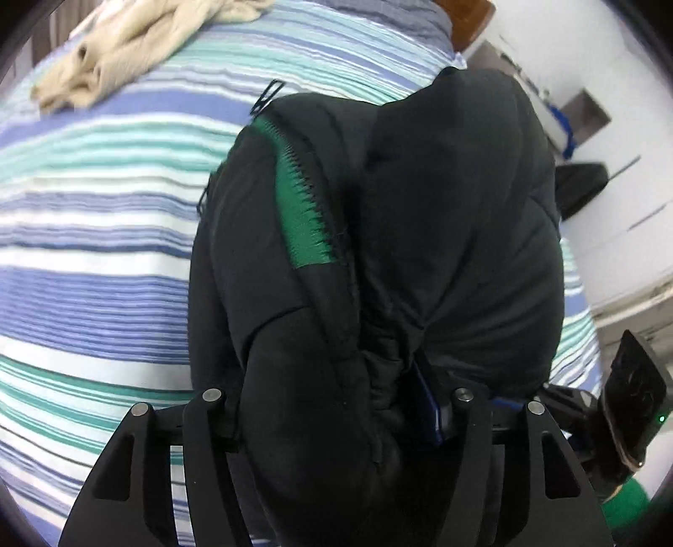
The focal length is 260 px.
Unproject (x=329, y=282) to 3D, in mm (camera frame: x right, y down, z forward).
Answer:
(-2, 0, 86)

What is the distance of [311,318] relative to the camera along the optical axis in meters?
0.085

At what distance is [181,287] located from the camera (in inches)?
5.90

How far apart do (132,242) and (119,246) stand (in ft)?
0.035

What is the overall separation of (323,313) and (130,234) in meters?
0.154

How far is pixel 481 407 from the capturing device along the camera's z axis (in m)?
0.066

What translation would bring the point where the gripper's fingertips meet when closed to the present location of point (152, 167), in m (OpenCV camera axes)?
(-0.147, -0.126, 0.026)

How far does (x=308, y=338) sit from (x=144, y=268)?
5.28 inches

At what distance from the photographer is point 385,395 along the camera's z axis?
91mm

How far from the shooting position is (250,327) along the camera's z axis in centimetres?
8.9

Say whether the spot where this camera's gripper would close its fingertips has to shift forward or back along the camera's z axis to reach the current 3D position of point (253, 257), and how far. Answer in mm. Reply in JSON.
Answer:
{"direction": "back", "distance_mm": 38}

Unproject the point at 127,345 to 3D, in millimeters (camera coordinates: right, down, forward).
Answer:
(-134, 41, 125)

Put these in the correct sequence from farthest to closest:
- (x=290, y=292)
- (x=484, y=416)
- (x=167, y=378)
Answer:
(x=167, y=378) → (x=290, y=292) → (x=484, y=416)

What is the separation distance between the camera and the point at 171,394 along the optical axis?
0.436 ft

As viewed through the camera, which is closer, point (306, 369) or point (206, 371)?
point (306, 369)

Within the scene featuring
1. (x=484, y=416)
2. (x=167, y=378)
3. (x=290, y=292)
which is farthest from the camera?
(x=167, y=378)

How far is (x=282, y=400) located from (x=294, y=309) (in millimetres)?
31

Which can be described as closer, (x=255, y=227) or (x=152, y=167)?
(x=255, y=227)

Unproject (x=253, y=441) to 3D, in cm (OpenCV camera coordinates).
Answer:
(-2.4, 4.8, 6.5)

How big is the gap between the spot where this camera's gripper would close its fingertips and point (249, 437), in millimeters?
71

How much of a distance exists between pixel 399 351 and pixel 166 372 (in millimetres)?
142

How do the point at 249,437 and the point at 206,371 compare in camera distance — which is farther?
the point at 206,371

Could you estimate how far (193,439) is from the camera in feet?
0.184

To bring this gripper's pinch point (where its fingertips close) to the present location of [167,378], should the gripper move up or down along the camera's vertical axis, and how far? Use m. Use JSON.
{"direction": "down", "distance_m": 0.028}

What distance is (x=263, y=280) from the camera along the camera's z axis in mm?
90

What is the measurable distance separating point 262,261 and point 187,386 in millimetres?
113

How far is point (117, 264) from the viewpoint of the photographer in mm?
130
